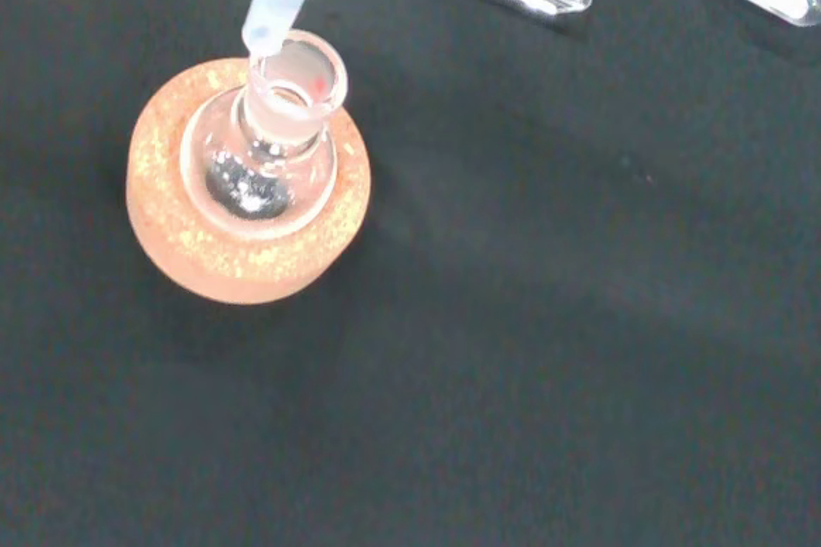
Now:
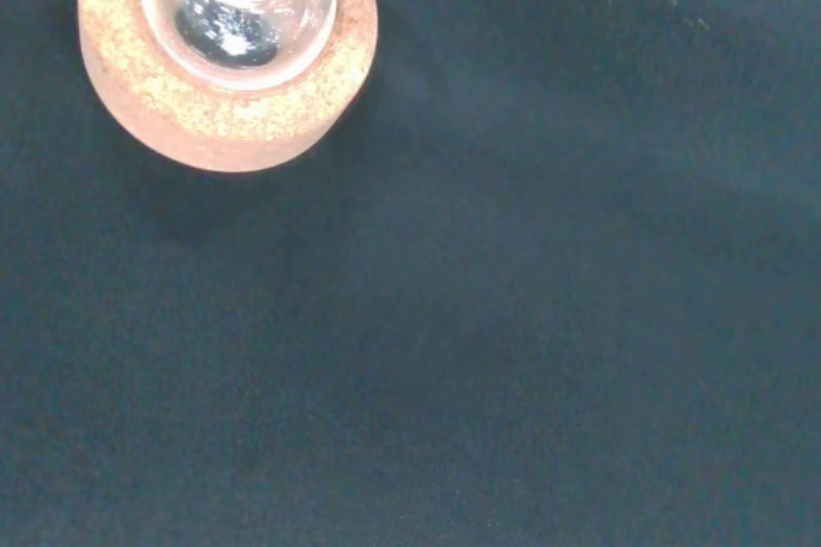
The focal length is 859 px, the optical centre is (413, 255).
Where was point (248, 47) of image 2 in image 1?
[263, 205]
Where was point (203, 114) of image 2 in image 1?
[224, 260]
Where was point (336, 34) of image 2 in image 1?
[336, 194]
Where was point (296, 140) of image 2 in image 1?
[298, 280]
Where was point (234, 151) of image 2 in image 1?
[247, 289]
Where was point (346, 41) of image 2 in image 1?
[343, 199]
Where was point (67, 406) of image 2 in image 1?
[93, 504]
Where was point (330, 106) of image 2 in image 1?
[328, 252]
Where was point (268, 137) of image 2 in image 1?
[276, 278]
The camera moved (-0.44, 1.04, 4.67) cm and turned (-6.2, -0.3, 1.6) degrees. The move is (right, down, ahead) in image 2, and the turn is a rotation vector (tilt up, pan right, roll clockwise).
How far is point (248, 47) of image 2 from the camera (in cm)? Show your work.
In image 1: (263, 205)
Lens distortion: small
Corrected for the turn = (263, 205) rotated by (6.2, 0.3, -1.6) degrees = (263, 115)
Shift in y = 115 − 47 = 68 px
Pixels from centre = 115 − 255 = -140 px
Depth = (focal length × move down − pixels from centre × move ahead) ÷ shift = (859 × 1.04 − (-140) × 4.67) ÷ 68 = (893.36 − (-653.8)) ÷ 68 = 1547.16 ÷ 68 = 22.8 cm
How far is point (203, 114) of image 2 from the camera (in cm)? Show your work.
In image 1: (224, 260)
Lens distortion: small
Corrected for the turn = (224, 260) rotated by (6.2, 0.3, -1.6) degrees = (227, 172)
Shift in y = 172 − 114 = 58 px
Pixels from centre = 172 − 255 = -83 px
Depth = (focal length × move down − pixels from centre × move ahead) ÷ shift = (859 × 1.04 − (-83) × 4.67) ÷ 58 = (893.36 − (-387.61)) ÷ 58 = 1280.97 ÷ 58 = 22.1 cm
